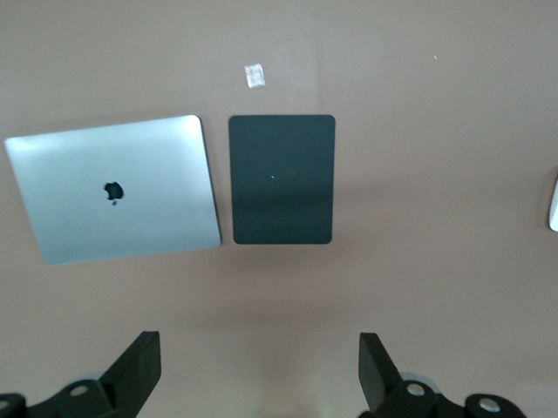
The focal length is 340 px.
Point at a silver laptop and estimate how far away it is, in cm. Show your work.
Pixel: (117, 191)
Edge pixels: (24, 203), (209, 180)
Apparent size = sqrt((209 - 24)^2 + (203 - 180)^2) = 186 px
Physical size ≈ 30.8 cm
Depth = focal length * physical size / apparent size = 340 * 30.8 / 186 = 56.3 cm
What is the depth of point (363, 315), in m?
0.596
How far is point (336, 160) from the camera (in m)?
0.527
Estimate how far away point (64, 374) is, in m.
0.634
